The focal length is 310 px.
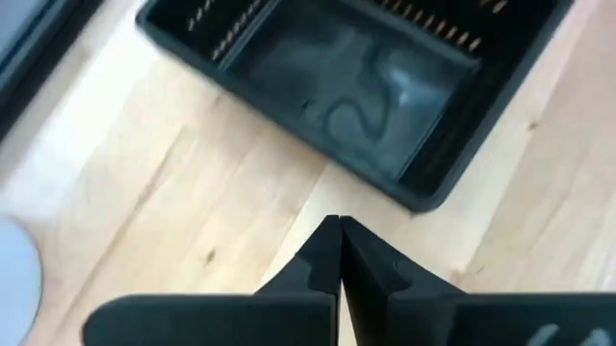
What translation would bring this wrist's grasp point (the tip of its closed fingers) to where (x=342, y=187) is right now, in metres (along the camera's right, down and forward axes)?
(0.008, -0.012, 0.068)

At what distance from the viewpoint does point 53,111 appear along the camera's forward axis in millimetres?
209

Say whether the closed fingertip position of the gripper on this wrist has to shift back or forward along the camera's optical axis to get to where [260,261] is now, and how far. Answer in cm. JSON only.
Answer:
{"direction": "forward", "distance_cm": 6.5}

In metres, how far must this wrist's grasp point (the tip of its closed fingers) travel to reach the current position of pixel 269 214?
0.077

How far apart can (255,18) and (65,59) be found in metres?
0.139

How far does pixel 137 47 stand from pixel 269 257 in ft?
0.555

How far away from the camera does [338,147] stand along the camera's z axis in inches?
4.91

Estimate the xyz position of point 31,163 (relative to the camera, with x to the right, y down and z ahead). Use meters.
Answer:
(-0.184, -0.008, 0.203)

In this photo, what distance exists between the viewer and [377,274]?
0.210 feet

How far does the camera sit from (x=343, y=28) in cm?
19.2

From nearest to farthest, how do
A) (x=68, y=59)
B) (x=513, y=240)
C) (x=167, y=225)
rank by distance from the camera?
(x=513, y=240)
(x=167, y=225)
(x=68, y=59)

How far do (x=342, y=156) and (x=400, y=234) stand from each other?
7.1cm

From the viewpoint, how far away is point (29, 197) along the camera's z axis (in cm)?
19.9

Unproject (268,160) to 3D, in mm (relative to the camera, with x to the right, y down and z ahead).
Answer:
(-25, -10, 186)

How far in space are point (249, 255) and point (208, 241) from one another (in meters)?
0.026

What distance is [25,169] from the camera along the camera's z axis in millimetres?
203

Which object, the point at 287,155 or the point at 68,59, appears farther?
the point at 68,59

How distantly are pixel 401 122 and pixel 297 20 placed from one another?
0.306 ft

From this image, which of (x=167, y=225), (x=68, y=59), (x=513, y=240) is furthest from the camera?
(x=68, y=59)

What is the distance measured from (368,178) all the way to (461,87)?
0.098m

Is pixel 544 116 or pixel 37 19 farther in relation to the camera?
pixel 37 19

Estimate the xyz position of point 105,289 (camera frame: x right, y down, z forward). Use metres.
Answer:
(-0.121, 0.067, 0.181)

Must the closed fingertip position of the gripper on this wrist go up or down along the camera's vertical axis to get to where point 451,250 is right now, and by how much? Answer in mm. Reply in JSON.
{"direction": "down", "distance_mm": 20}

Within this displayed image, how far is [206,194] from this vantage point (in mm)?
186

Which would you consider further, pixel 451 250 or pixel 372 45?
pixel 372 45

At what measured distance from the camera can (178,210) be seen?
0.611ft

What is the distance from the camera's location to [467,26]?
164 millimetres
